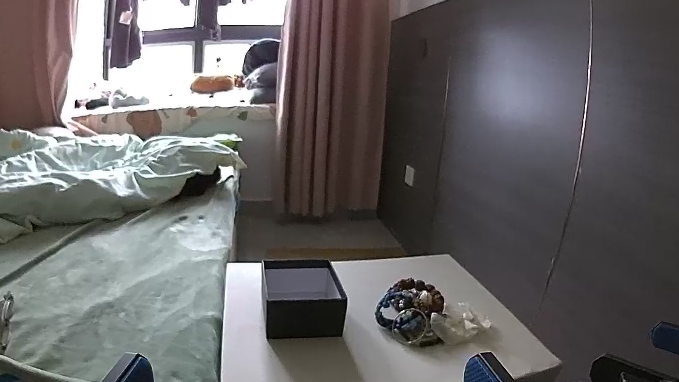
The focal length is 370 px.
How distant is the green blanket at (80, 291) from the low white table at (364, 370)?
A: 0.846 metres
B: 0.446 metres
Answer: B
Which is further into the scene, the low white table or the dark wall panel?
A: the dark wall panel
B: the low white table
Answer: A
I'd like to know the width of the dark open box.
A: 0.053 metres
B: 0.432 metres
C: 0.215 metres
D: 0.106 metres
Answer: D
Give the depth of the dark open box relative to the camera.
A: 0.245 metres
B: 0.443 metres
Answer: B
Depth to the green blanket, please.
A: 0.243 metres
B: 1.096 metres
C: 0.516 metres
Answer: C
